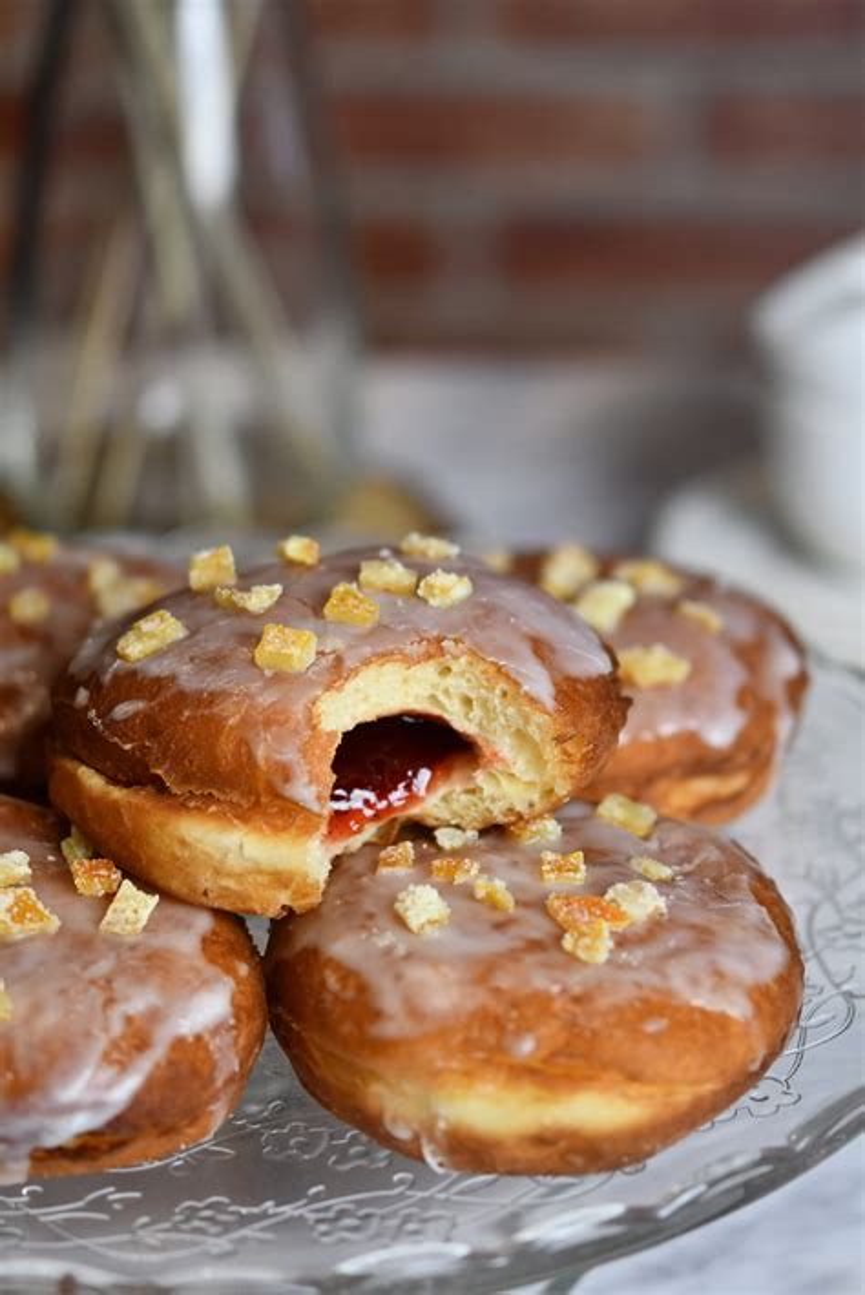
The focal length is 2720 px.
the crumb of candied fruit @ <584, 911> camera depth	404 millimetres.
the crumb of candied fruit @ <584, 911> length estimate	12 millimetres.
true length of the glazed donut @ <325, 717>	89 millimetres.
